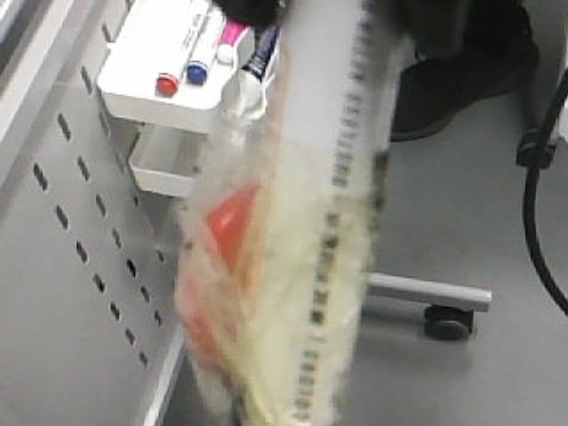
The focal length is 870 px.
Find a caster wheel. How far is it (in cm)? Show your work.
Location: (446, 325)
Opposite edges: (424, 323), (474, 323)
Size in the image = 474 - 424 = 50 px
Physical size ~ 6.7 cm
Distance = focal length * physical size / size in the image = 870 * 6.7 / 50 = 116.6 cm
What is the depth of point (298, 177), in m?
0.094
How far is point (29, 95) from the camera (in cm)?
48.7
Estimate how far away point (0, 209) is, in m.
0.487
